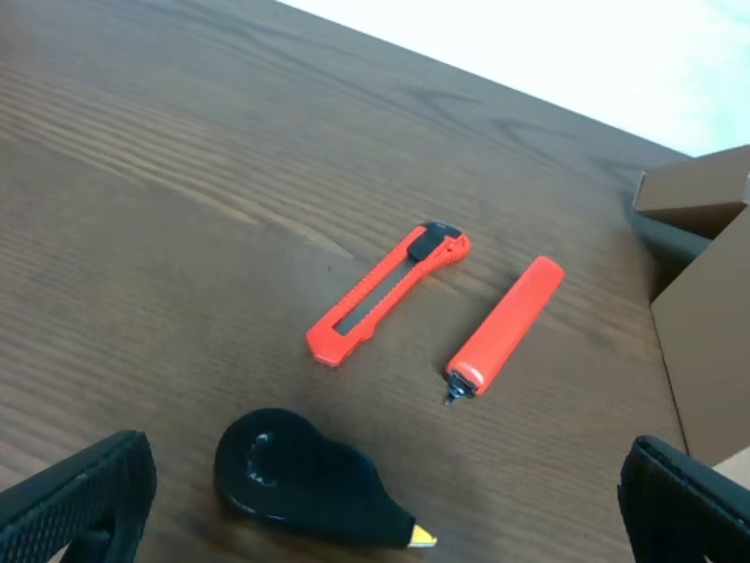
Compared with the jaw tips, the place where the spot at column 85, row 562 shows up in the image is lower.
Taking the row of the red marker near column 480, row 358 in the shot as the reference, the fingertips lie below it.
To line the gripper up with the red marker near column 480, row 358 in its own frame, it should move 5 cm to the right and 7 cm down.
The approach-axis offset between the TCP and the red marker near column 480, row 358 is 14 cm.
